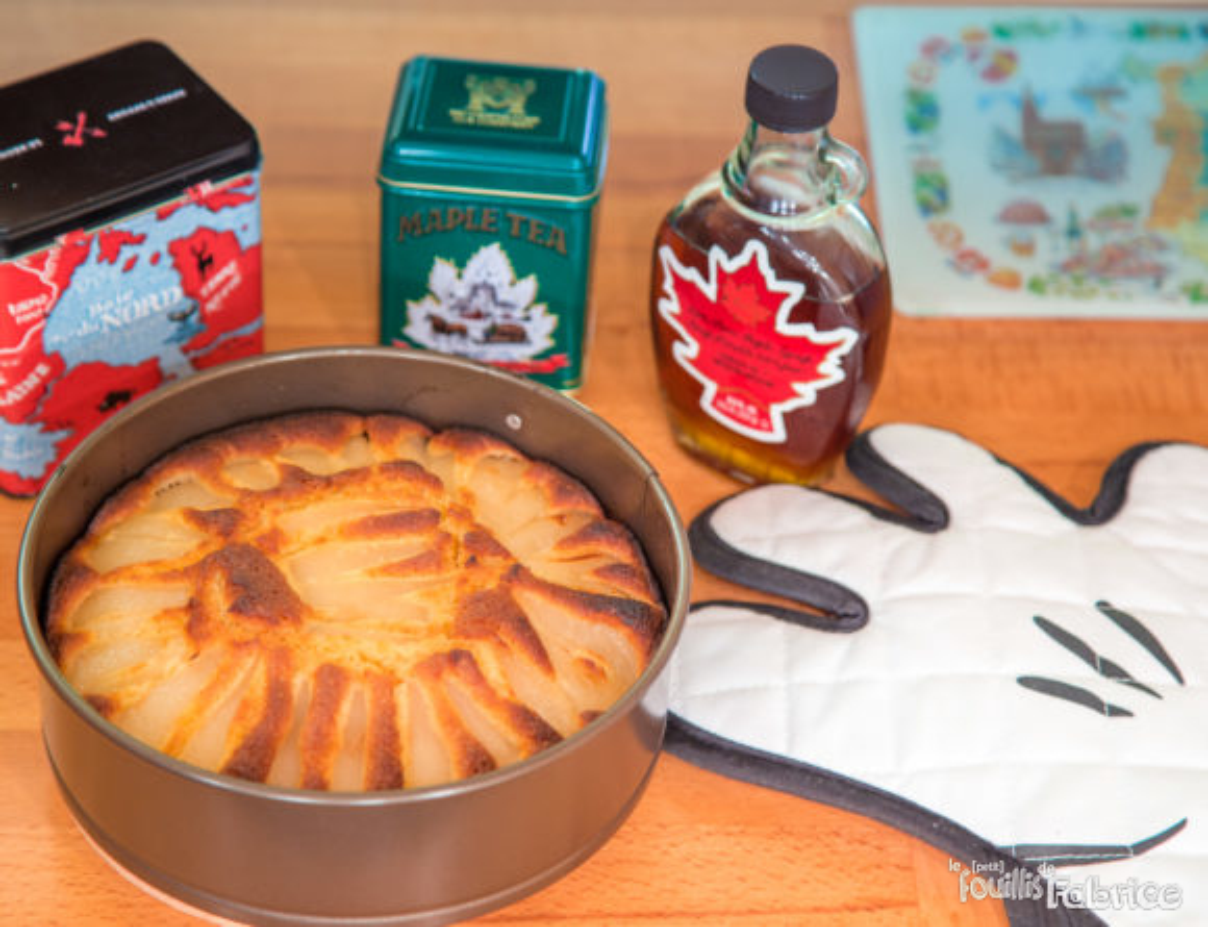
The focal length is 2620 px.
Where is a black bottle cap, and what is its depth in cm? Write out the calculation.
Pixel: (792, 88)
Endpoints: (746, 86), (838, 90)
Size in pixels = √((838 - 746)² + (90 - 86)²) = 92 px
True size ≈ 3.2 cm
Distance = focal length · true size / size in pixels = 2620 · 3.2 / 92 = 91.1 cm
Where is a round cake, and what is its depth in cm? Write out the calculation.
Pixel: (350, 605)
Endpoints: (51, 605), (663, 609)
Size in pixels = √((663 - 51)² + (609 - 605)²) = 612 px
True size ≈ 20.8 cm
Distance = focal length · true size / size in pixels = 2620 · 20.8 / 612 = 89.0 cm
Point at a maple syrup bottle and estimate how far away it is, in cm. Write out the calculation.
Pixel: (771, 288)
Endpoints: (755, 480), (792, 46)
Size in pixels = √((792 - 755)² + (480 - 46)²) = 436 px
True size ≈ 16.0 cm
Distance = focal length · true size / size in pixels = 2620 · 16.0 / 436 = 96.1 cm
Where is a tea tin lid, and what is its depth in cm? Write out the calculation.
Pixel: (496, 130)
Endpoints: (388, 123), (607, 136)
Size in pixels = √((607 - 388)² + (136 - 123)²) = 219 px
True size ≈ 8.1 cm
Distance = focal length · true size / size in pixels = 2620 · 8.1 / 219 = 96.9 cm
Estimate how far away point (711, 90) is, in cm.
120.9
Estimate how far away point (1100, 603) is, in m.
0.962
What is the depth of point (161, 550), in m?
0.905
